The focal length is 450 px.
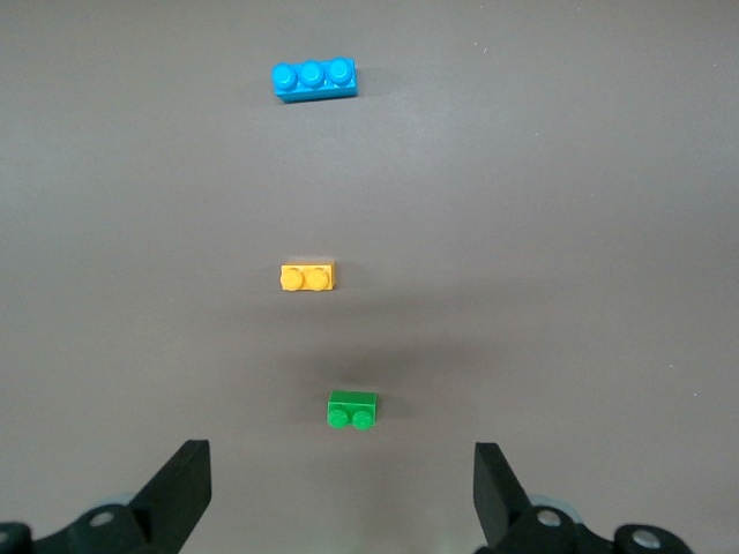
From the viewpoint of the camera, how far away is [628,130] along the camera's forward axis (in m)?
0.55

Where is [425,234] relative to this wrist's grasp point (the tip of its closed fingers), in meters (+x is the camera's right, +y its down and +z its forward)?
(0.078, -0.123, 0.415)

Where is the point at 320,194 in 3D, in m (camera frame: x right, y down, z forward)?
(-0.067, -0.112, 0.574)

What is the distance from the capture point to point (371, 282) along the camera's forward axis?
1.944 feet

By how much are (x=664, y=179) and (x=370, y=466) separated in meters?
0.55

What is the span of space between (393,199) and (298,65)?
19.2 centimetres

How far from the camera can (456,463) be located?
63.7cm

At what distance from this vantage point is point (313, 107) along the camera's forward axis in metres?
0.55

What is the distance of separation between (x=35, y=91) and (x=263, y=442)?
1.798 feet

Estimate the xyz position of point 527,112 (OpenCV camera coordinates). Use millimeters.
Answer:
(189, -208, 547)

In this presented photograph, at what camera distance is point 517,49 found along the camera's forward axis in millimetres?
533

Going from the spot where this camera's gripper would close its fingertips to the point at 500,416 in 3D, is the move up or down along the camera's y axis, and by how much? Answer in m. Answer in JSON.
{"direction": "down", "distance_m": 0.125}

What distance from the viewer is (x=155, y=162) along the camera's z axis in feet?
1.88

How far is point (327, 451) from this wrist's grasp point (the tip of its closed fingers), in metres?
0.51

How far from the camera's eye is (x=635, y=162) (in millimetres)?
554

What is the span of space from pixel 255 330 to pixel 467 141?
37.1cm

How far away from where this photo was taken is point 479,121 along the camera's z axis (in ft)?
1.81

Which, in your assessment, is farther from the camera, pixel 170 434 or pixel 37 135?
pixel 170 434

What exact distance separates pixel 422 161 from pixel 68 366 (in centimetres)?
56.6

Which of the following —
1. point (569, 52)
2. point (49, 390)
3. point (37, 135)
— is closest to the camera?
point (569, 52)

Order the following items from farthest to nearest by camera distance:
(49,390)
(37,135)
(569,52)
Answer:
(49,390) > (37,135) > (569,52)

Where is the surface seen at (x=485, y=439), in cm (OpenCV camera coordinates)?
(15.8, 22.2, 62.9)

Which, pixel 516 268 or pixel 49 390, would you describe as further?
pixel 49 390

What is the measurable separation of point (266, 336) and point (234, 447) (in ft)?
0.58

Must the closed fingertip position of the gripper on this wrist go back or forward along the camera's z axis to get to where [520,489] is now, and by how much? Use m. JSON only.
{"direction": "back", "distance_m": 0.036}

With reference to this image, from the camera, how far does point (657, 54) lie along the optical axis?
1.738ft
